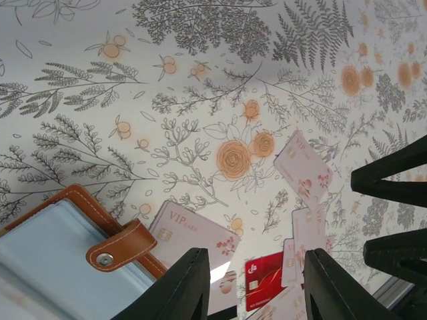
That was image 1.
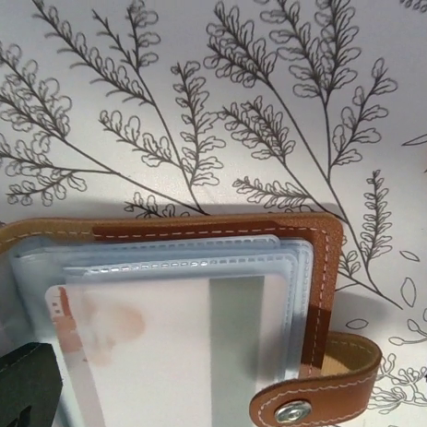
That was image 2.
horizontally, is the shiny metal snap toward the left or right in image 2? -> right
